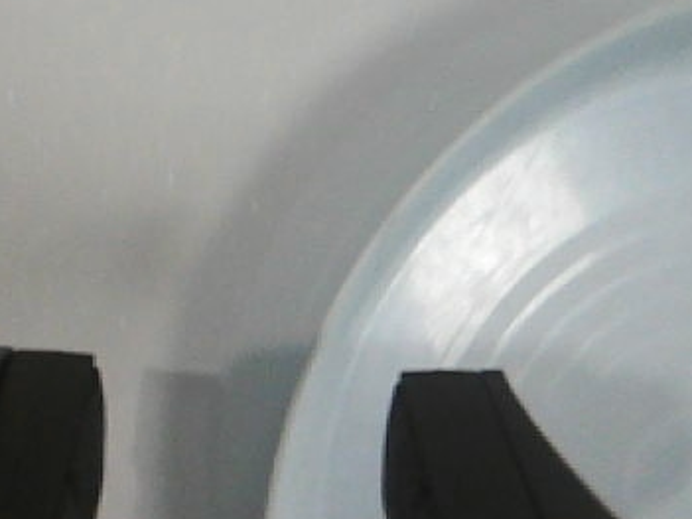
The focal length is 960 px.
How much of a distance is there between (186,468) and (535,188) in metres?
0.081

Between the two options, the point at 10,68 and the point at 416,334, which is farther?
the point at 416,334

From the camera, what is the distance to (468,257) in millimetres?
177

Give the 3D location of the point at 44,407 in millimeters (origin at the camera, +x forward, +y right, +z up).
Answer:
(101, -32, -16)

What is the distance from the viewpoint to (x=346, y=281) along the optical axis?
0.173 meters

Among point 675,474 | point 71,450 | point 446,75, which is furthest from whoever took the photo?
point 675,474

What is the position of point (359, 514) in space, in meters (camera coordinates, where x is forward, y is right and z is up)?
(0.184, 0.002, -0.047)

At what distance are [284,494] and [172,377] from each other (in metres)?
0.028

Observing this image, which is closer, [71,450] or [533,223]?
[71,450]

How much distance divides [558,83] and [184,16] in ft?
0.221

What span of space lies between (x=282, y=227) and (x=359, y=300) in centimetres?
1.8

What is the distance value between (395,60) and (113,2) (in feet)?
0.159

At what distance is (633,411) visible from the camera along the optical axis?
197 millimetres

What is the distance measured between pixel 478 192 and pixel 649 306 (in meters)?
0.044

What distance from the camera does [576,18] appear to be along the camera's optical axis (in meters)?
0.173

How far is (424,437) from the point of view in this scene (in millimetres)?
103

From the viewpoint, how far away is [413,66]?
0.546ft

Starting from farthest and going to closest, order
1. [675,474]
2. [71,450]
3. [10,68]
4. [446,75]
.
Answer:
[675,474] > [446,75] > [10,68] > [71,450]

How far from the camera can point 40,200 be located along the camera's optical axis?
0.155 metres

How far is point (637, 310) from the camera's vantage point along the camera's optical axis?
0.192 meters

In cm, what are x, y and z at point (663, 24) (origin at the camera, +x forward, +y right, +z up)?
(17.7, 5.6, 4.2)

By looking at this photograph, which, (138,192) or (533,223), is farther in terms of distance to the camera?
(533,223)

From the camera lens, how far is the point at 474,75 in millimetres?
170
